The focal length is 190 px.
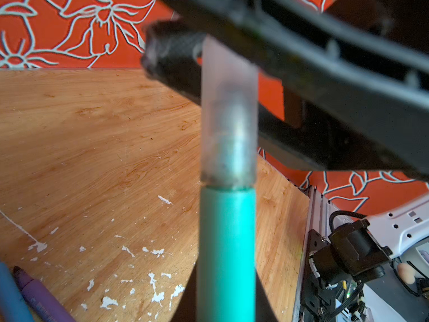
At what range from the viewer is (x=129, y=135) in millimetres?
431

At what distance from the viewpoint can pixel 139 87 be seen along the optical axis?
58.2 cm

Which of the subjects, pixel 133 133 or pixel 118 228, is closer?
pixel 118 228

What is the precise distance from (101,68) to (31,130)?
1.095 feet

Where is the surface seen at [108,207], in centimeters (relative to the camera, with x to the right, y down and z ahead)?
(-16.8, 6.9, 30.8)

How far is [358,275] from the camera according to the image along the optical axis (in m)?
0.333

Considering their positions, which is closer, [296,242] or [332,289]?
[332,289]

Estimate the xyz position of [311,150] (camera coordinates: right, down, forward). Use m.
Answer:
(0.040, -0.004, 0.078)

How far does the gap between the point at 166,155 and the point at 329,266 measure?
1.330ft

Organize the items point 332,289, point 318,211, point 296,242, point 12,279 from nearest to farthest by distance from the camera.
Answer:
point 12,279 → point 332,289 → point 296,242 → point 318,211

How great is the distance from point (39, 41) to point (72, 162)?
12.50 inches

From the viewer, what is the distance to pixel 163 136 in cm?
47.9

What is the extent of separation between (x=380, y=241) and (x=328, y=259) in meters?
0.099

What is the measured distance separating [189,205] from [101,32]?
0.512m

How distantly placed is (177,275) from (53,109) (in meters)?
0.382

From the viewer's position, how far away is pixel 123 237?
290 millimetres

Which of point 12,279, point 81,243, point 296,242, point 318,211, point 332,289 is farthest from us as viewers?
point 318,211

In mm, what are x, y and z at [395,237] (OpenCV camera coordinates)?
(298, 117, 306)

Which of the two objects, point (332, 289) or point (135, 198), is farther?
point (332, 289)

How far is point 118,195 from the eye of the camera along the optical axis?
0.328 metres

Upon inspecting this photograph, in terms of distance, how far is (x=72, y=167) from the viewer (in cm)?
32.4

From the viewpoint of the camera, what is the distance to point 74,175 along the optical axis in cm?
31.7

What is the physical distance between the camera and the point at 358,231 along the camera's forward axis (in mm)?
341
